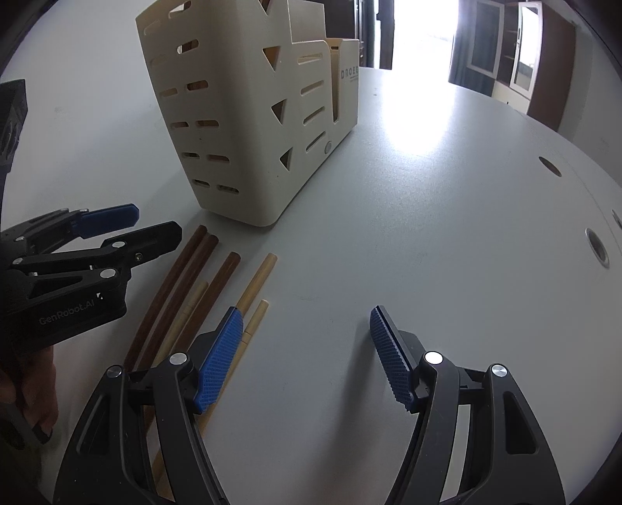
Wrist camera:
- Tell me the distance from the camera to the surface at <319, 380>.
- approximately 104 mm
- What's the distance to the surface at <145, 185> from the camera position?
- approximately 223 mm
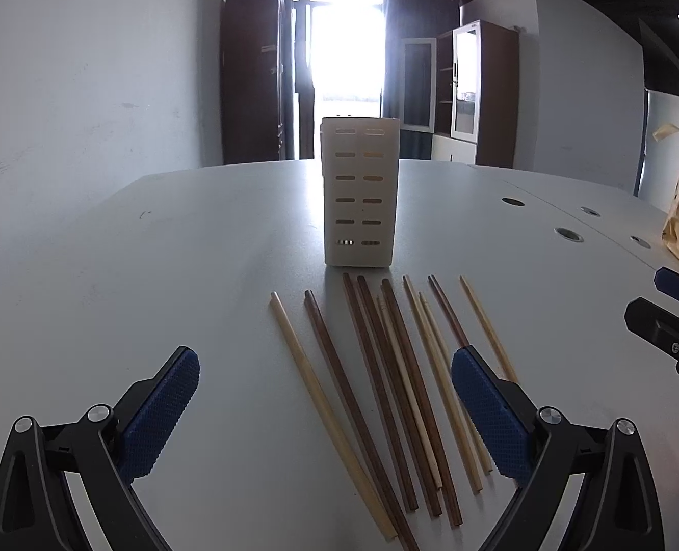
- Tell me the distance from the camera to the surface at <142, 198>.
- approximately 558 mm
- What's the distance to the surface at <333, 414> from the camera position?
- approximately 176 mm
